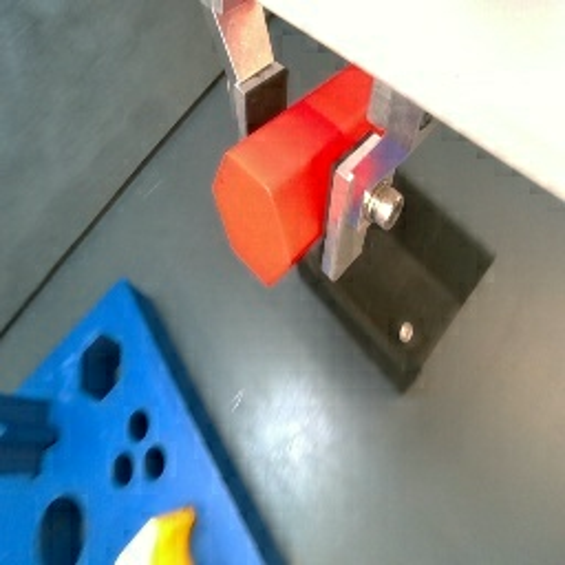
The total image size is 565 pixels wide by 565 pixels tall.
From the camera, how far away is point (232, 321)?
13.10 inches

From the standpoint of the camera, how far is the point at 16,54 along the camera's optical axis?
334mm

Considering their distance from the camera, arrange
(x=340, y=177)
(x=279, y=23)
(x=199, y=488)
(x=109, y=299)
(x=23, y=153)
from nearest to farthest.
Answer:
1. (x=340, y=177)
2. (x=199, y=488)
3. (x=109, y=299)
4. (x=23, y=153)
5. (x=279, y=23)

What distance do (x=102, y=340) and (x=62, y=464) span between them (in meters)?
0.079

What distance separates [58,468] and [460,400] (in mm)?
327

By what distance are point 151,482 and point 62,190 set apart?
0.851ft

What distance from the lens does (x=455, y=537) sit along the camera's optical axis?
0.254 m

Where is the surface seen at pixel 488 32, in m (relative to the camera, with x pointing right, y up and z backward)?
(0.040, 0.036, -0.065)

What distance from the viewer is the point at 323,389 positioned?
300 millimetres

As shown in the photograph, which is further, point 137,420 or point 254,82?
point 137,420

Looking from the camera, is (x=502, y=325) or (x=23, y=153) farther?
(x=23, y=153)

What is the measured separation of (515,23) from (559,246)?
0.303 metres

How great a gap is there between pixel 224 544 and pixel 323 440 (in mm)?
99

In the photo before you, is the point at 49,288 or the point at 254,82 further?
the point at 49,288

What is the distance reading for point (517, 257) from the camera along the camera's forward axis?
0.972ft

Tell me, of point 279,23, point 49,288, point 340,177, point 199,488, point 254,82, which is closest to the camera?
point 340,177

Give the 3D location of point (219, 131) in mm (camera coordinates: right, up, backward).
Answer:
(-64, 132, -395)

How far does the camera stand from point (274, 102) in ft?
0.462

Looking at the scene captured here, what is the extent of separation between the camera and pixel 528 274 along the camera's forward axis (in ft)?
0.955

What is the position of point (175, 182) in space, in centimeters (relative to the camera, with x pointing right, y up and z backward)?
(-11.3, 8.7, -38.9)

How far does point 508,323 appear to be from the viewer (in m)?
0.284

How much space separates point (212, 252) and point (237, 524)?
0.194m

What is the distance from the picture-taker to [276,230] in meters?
0.117
